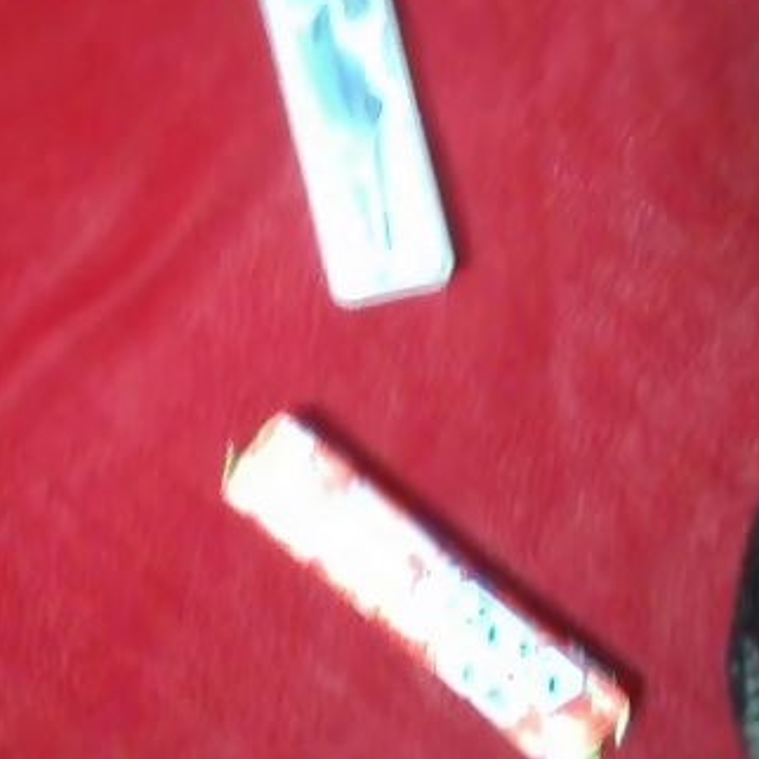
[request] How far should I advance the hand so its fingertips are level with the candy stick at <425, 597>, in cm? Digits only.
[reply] 23.7
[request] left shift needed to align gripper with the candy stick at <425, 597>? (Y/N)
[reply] N
